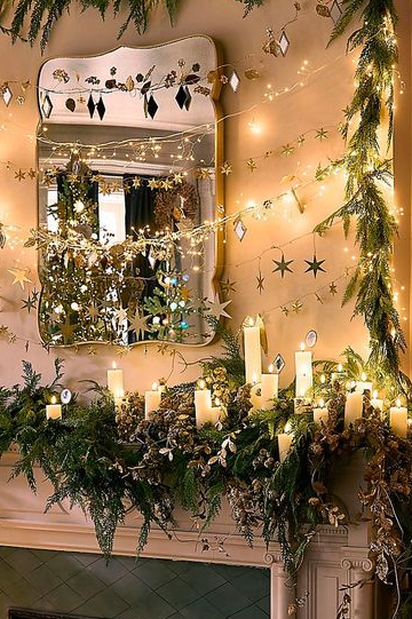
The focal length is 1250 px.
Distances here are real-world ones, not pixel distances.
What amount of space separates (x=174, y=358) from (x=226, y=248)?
376mm

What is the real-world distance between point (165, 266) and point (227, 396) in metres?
0.52

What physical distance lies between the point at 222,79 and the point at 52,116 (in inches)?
24.6

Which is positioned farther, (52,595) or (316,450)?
(52,595)

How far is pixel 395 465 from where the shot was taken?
10.7ft

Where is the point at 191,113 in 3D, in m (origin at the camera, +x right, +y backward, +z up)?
(-0.05, -3.86, 0.59)

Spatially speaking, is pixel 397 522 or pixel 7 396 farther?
pixel 7 396

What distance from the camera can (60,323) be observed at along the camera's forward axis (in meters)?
4.07

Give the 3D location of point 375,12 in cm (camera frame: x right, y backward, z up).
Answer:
(46, -353, 81)

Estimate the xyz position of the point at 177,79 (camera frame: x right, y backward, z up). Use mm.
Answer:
(-87, -3886, 698)

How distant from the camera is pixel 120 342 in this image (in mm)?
3946

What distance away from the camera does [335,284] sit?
11.9 feet

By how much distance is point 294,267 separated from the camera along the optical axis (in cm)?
369

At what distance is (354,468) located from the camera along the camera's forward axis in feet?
10.9

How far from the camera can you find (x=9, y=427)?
12.5ft

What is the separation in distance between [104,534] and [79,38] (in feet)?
5.31

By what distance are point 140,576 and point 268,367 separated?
762 mm

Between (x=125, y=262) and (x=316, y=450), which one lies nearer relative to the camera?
(x=316, y=450)

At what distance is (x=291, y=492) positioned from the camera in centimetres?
327

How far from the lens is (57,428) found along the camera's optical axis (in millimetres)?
3728

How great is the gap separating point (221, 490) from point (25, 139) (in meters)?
1.49
